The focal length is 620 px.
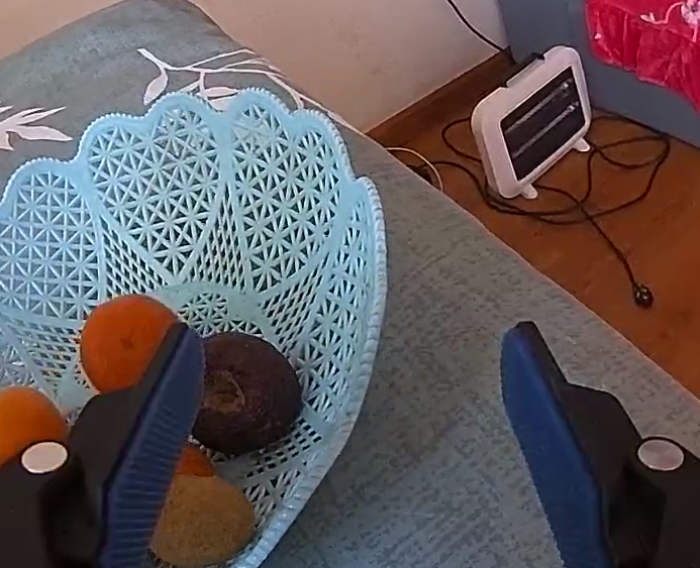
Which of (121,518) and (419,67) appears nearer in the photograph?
(121,518)

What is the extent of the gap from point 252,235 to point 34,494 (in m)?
0.176

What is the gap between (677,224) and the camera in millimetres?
1103

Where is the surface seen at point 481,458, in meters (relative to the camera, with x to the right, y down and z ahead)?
(0.037, 0.050, 0.169)

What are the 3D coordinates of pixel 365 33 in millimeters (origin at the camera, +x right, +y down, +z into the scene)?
(35, -567, 1333)

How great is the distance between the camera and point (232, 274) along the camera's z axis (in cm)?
24.5

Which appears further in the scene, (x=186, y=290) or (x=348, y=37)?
(x=348, y=37)

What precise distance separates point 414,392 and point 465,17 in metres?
1.458

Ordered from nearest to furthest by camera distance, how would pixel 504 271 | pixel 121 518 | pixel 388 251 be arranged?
pixel 121 518 → pixel 504 271 → pixel 388 251

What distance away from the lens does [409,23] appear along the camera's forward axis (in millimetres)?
1376

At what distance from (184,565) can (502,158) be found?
46.43 inches

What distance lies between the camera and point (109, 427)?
87mm

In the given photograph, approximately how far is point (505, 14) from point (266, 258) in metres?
1.447

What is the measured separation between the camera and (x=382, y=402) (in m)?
0.193

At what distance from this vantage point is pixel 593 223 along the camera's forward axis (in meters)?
1.181

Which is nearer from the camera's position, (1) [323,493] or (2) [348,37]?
(1) [323,493]

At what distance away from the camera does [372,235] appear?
162 mm

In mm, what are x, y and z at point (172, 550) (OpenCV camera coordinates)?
(-43, 68, 141)

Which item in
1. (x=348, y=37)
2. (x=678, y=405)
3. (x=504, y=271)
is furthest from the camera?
(x=348, y=37)

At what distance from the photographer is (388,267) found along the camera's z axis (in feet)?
0.758

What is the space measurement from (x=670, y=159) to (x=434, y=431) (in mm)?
1269

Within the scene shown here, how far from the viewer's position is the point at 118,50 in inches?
18.47

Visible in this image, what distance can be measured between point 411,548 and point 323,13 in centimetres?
127.7
